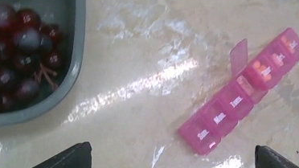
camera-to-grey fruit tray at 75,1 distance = 270 millimetres
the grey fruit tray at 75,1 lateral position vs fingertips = 89 millimetres left
